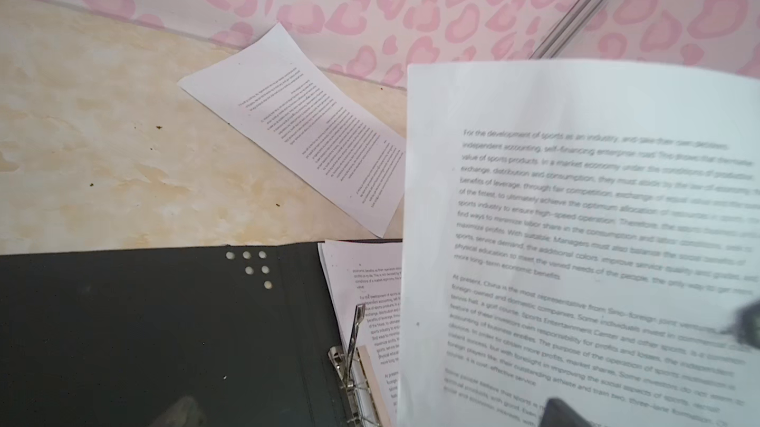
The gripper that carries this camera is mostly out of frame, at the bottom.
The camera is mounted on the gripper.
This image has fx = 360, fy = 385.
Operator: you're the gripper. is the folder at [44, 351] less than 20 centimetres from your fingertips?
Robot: No.
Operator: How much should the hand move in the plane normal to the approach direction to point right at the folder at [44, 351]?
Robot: 20.4 centimetres left / 8.7 centimetres down.
